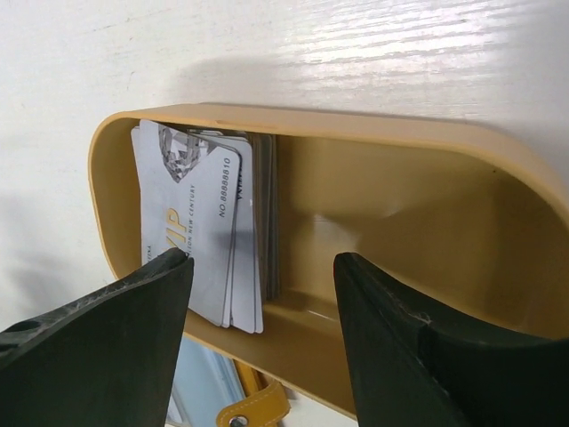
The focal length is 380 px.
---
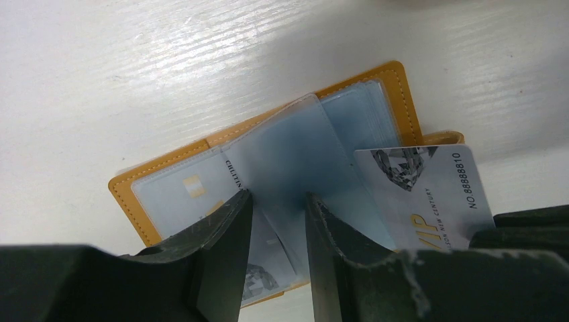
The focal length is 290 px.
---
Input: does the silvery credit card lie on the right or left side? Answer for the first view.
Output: left
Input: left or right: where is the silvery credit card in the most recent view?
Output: right
